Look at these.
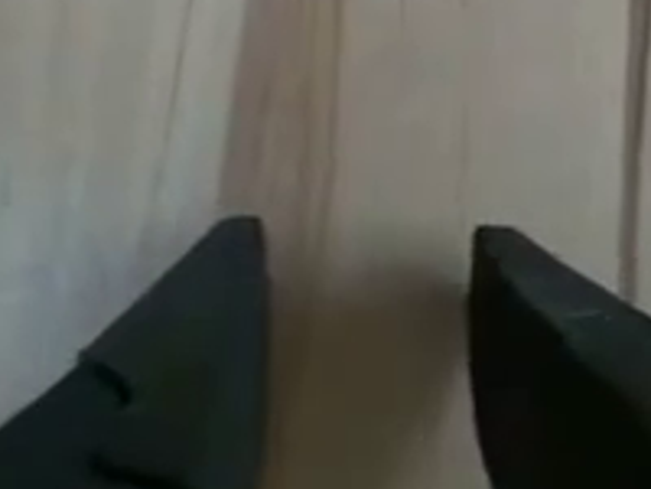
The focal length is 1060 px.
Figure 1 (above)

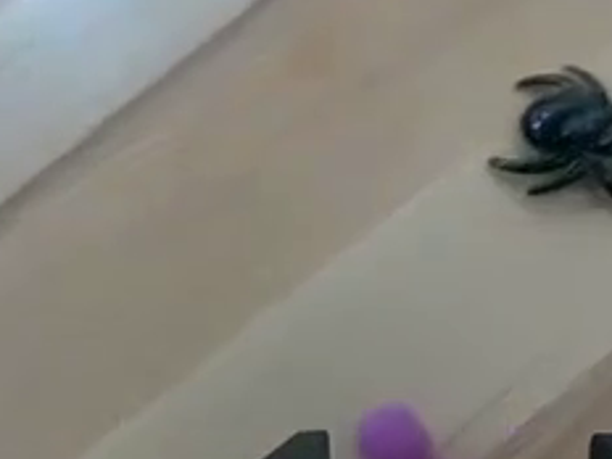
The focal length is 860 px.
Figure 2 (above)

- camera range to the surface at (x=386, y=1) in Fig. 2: 17.0 centimetres
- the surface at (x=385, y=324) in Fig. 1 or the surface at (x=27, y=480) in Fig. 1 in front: the surface at (x=27, y=480) in Fig. 1
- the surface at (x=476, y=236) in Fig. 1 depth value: 10.4 centimetres
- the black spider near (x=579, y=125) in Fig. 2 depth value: 15.1 centimetres
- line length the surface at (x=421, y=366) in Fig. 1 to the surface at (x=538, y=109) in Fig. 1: 2.8 centimetres
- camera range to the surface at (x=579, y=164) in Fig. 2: 14.9 centimetres
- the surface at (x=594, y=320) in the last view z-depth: 14.0 centimetres
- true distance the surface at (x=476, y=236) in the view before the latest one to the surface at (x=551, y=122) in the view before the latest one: 1.4 centimetres
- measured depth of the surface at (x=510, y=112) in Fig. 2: 15.7 centimetres
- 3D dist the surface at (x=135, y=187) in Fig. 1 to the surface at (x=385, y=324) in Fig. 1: 2.7 centimetres
